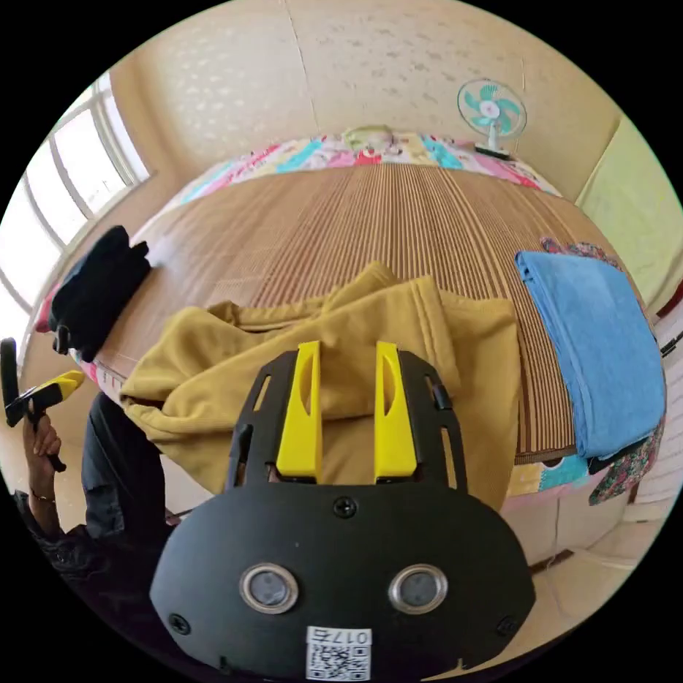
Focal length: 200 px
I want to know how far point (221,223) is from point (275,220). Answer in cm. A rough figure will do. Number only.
21
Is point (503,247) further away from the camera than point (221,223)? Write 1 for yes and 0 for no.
0
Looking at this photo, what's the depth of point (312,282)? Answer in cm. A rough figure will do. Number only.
31
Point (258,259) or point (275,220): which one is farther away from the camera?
point (275,220)
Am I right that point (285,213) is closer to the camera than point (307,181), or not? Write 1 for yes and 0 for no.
1
